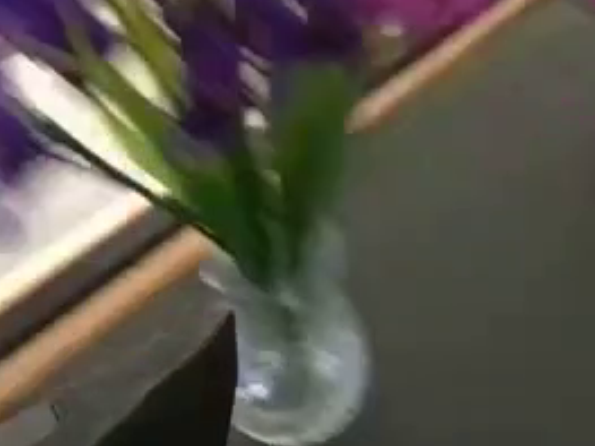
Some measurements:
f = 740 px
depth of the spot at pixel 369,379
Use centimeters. The camera is 39.3 cm from the spot at pixel 369,379.
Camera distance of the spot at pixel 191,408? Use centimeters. Roughly 8.9 cm.
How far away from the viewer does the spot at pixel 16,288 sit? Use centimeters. I'd estimate 42.6 cm.
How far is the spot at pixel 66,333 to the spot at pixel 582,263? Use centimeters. Approximately 30.0 cm.
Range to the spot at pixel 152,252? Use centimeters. It's about 45.0 cm away.
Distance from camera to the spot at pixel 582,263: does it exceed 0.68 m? no
